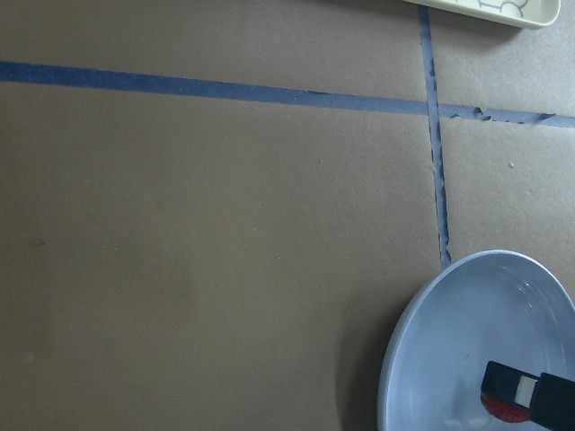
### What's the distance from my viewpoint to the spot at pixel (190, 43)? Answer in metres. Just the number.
0.235

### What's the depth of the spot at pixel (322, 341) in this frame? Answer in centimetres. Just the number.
25.5

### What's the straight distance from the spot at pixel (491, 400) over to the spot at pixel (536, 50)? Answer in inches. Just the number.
11.5

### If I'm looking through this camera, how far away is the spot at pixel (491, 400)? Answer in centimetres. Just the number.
28.4

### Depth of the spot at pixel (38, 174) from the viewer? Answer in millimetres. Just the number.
200

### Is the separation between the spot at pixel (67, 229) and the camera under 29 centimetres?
Yes.

